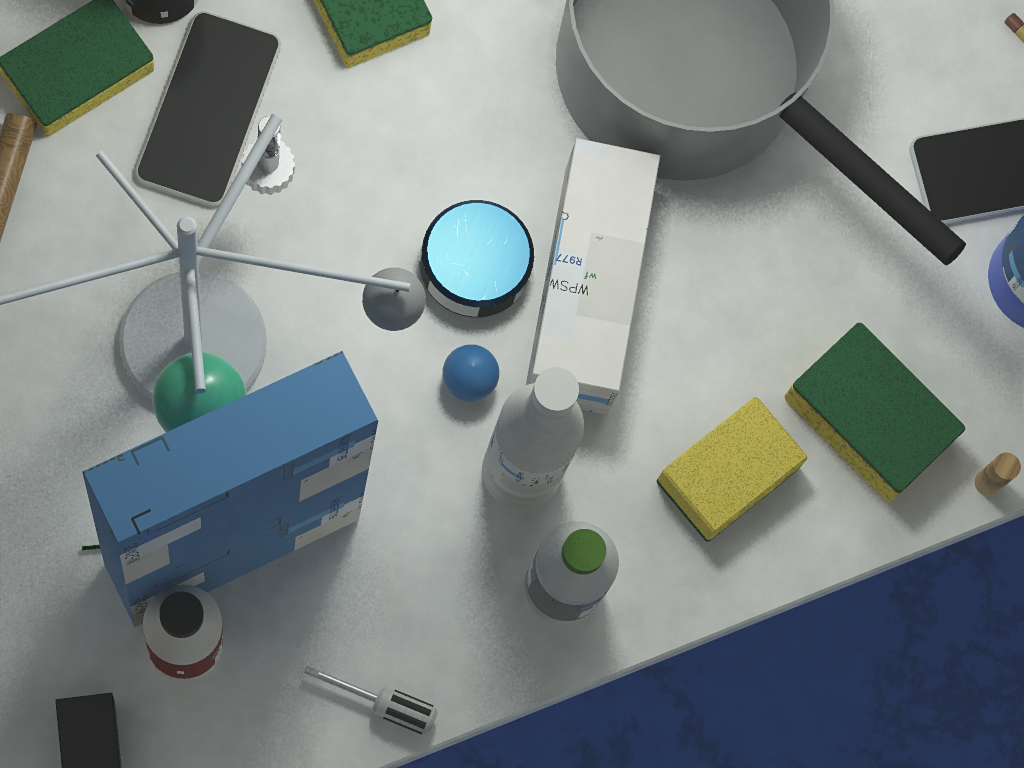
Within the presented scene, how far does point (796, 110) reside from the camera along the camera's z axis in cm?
198.6

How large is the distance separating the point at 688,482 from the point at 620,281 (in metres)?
0.157

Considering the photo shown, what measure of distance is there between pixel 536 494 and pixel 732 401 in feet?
0.604

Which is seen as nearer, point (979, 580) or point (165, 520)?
point (165, 520)

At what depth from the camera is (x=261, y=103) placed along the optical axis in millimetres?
2069

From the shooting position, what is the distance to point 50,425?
1.986 meters

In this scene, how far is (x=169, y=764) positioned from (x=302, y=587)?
0.526 feet

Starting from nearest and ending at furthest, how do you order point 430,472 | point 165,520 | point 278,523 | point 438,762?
point 165,520 < point 278,523 < point 430,472 < point 438,762

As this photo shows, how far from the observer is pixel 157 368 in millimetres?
1991

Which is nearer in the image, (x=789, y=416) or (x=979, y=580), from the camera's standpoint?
(x=789, y=416)

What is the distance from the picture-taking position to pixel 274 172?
1927 mm

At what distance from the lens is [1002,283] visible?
2057mm

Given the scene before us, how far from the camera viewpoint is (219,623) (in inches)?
73.57

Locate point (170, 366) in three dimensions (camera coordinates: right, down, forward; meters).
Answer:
(-0.229, -0.012, 1.803)

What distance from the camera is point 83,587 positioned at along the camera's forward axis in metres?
1.956

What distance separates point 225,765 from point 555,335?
0.393 m

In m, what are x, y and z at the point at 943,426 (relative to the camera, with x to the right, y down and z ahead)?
(0.323, 0.032, 2.013)
